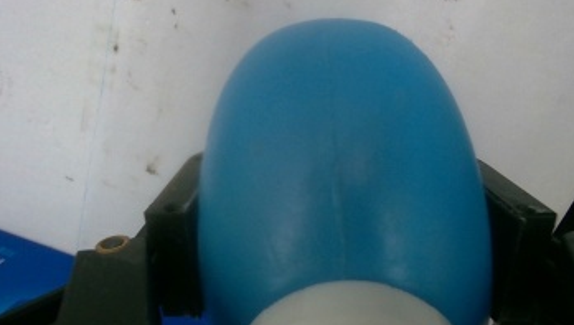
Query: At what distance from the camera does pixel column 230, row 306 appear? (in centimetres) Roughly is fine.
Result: Roughly 7 cm.
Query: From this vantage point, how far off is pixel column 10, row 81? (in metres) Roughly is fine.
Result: About 0.22 m.
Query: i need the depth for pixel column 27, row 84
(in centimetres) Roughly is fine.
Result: 22 cm.
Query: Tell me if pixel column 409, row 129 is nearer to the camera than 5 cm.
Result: No
